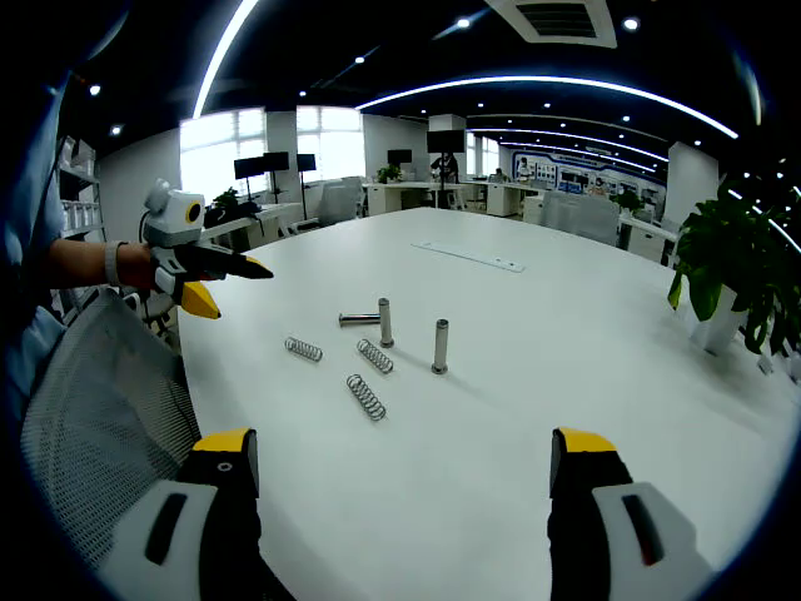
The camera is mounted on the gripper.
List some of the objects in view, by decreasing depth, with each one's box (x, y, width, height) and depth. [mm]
1. black monitor: [388, 149, 24, 18], 5210 mm
2. white desk: [469, 182, 72, 35], 4542 mm
3. green potted plant: [377, 164, 25, 20], 3956 mm
4. black monitor: [297, 154, 20, 18], 3939 mm
5. white desk: [364, 182, 99, 35], 3776 mm
6. black monitor: [263, 152, 26, 20], 3717 mm
7. black monitor: [234, 157, 33, 23], 3318 mm
8. black monitor: [427, 130, 39, 24], 3018 mm
9. white desk: [200, 203, 100, 37], 2010 mm
10. metal pin: [338, 313, 42, 14], 356 mm
11. metal pin: [378, 298, 16, 50], 310 mm
12. metal spring: [284, 337, 39, 25], 301 mm
13. metal spring: [357, 339, 36, 35], 301 mm
14. metal pin: [432, 319, 17, 55], 268 mm
15. white desk: [180, 209, 618, 392], 264 mm
16. metal spring: [347, 374, 40, 48], 220 mm

